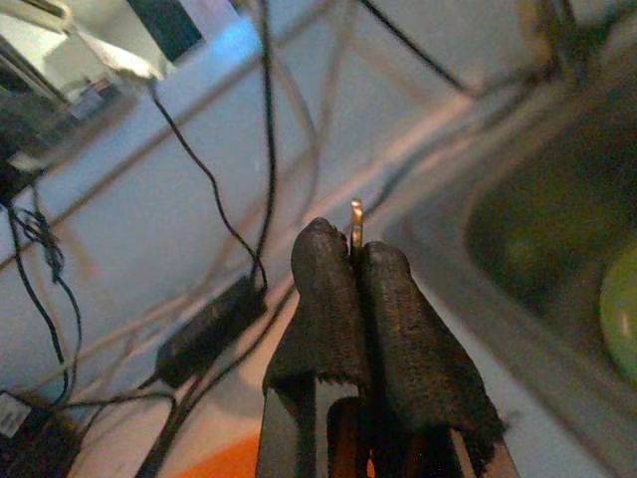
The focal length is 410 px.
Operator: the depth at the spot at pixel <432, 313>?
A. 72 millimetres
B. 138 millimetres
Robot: A
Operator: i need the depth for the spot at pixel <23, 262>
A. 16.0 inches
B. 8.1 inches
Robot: A
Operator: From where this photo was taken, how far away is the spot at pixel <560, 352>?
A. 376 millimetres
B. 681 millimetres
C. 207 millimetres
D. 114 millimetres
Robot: C
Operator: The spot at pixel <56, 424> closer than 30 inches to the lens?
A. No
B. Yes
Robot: B
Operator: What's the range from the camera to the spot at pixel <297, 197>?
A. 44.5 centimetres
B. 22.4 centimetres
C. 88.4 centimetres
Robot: A
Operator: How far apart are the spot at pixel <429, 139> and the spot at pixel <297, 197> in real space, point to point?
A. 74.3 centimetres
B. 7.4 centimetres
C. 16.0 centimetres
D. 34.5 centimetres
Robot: C
